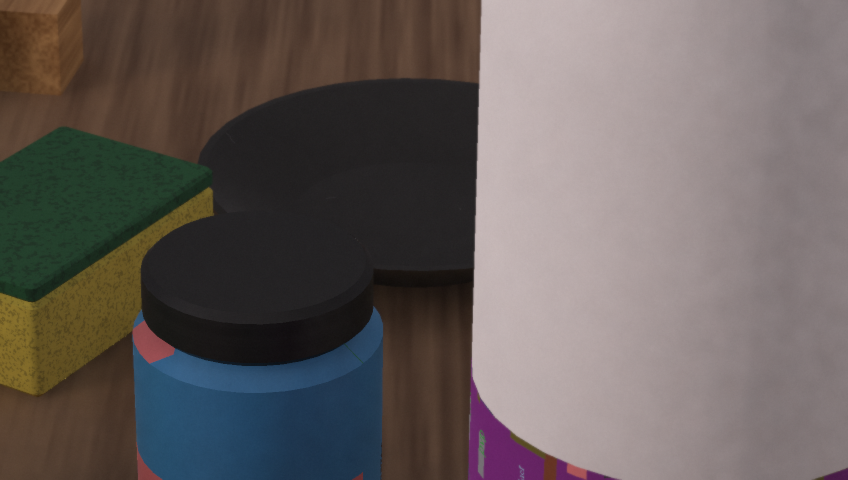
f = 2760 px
the spot at pixel column 295, row 249 camera depth: 70.5 cm
true distance the sponge at column 81, row 247 to the jar at column 258, row 352: 17.3 cm
the spot at pixel column 384, row 283 distance from the spot at pixel column 295, row 249: 19.5 cm
